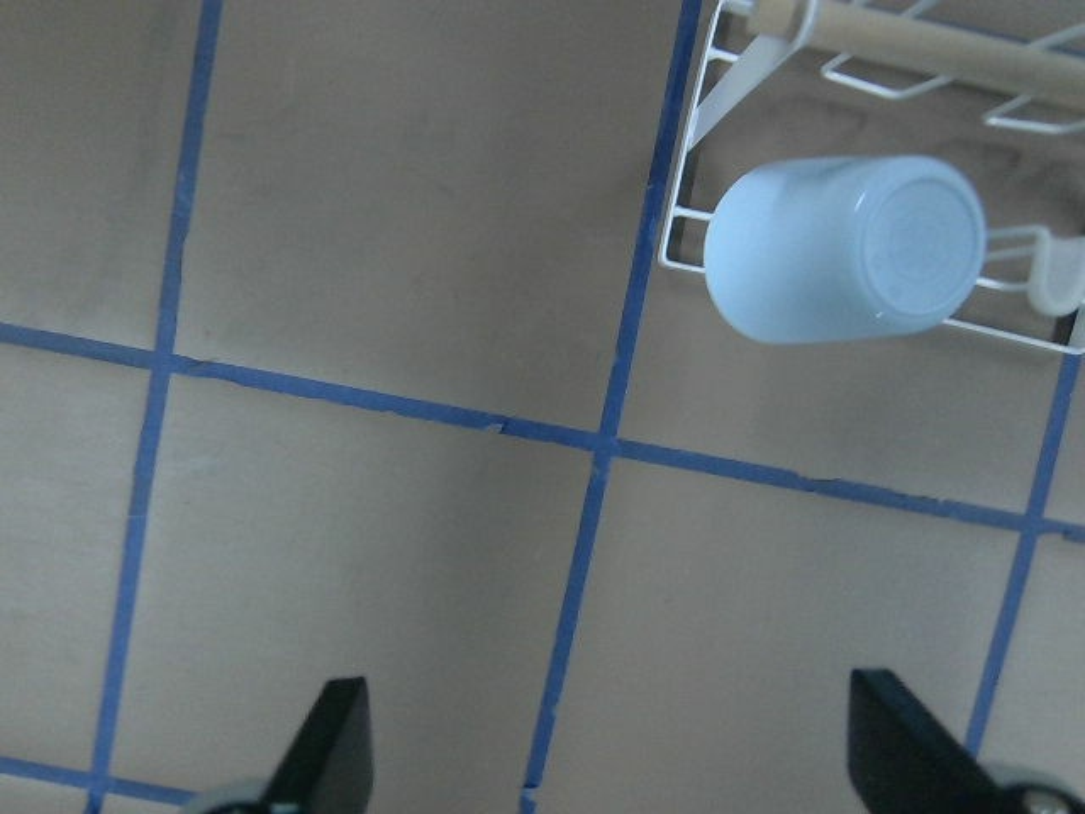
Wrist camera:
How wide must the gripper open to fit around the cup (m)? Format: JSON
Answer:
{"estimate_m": 0.062}
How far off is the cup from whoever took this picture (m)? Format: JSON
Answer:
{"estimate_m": 0.261}
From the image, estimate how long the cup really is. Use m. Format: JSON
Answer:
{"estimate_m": 0.104}
